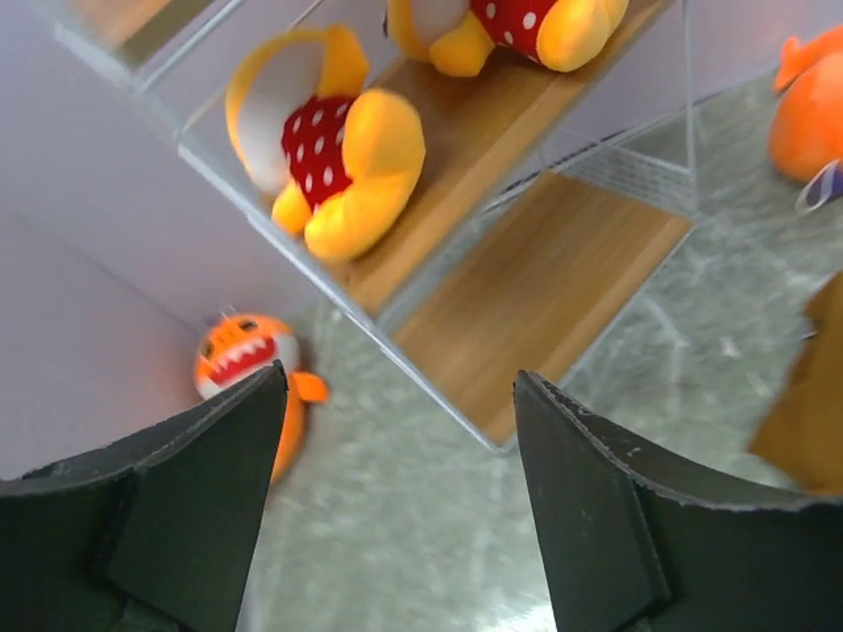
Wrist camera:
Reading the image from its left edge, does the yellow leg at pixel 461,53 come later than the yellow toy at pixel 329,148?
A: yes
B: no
A
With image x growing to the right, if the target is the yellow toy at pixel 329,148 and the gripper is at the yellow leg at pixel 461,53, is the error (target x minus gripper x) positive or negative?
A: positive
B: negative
B
